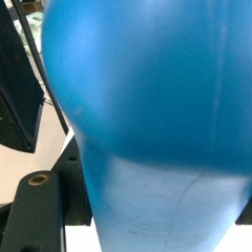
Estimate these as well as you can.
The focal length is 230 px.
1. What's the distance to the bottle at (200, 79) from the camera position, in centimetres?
Around 3.7 cm
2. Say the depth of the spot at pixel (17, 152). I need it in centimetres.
Around 119.1 cm
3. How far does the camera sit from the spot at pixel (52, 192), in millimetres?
Around 65 mm
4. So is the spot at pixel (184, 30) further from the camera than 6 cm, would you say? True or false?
False
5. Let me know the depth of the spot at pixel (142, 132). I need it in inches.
Around 1.6 in
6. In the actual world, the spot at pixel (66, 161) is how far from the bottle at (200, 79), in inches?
Around 2.4 in
